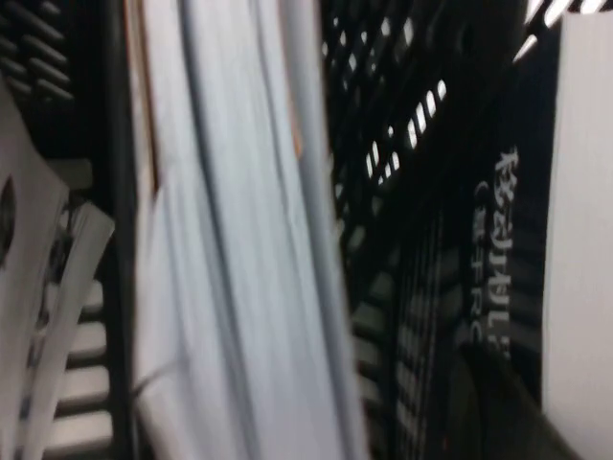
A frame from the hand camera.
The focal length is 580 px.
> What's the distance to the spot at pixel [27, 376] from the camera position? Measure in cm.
27.1
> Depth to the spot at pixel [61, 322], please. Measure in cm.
28.7
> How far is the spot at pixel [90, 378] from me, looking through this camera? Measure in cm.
30.9
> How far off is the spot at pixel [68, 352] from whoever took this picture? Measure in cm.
30.0
